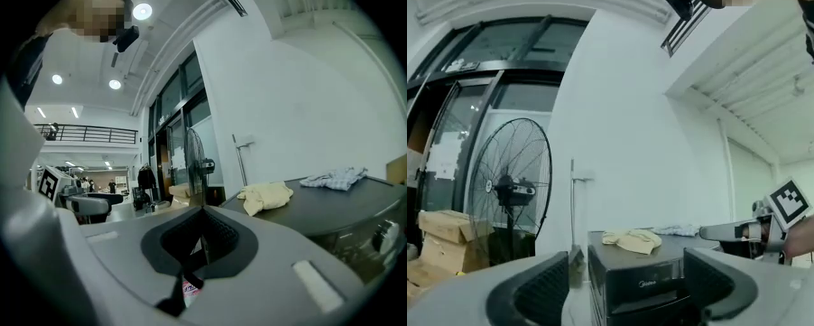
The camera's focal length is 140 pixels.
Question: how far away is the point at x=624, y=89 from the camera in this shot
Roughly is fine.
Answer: 1.4 m

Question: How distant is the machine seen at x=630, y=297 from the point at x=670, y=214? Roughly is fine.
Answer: 1.1 m

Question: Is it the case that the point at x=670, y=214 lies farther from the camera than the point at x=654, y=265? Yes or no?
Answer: yes

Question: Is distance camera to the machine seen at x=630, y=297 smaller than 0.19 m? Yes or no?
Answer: no

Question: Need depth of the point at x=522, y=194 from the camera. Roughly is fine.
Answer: 0.7 m

